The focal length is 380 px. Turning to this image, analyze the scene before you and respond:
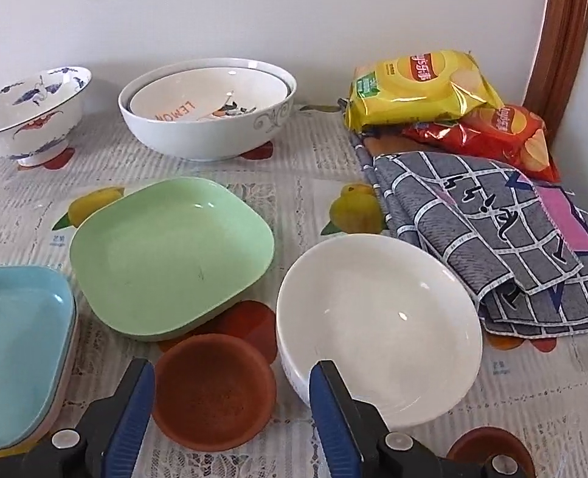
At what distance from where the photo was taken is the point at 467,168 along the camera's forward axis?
0.337 m

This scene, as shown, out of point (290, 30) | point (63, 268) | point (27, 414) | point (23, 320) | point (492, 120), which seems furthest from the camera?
point (290, 30)

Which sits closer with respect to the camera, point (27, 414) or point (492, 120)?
point (27, 414)

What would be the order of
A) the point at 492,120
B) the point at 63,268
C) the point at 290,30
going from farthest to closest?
the point at 290,30 → the point at 492,120 → the point at 63,268

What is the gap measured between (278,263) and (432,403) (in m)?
0.164

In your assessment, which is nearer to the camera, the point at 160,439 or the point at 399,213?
the point at 160,439

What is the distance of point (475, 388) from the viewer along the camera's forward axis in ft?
0.758

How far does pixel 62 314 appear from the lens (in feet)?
0.730

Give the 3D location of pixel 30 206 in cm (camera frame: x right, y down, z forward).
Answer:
(-27.4, -4.1, 32.4)

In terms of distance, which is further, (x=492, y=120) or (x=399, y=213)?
(x=492, y=120)

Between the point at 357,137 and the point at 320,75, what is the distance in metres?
0.133

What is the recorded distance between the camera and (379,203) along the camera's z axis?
1.154ft

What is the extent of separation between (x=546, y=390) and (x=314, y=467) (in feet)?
0.639

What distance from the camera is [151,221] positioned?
0.311 m

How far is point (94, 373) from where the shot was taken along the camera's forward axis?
215mm

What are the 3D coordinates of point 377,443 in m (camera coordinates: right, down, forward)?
(0.021, 0.046, 0.075)

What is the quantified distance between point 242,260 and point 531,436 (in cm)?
26.5

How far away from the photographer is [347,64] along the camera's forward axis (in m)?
0.494

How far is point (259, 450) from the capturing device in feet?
0.636

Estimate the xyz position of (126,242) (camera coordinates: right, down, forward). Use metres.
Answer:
(-0.141, 0.001, 0.295)

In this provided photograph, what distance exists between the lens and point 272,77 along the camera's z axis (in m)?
0.427

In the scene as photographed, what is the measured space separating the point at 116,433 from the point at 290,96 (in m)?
0.350

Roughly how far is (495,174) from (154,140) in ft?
1.108
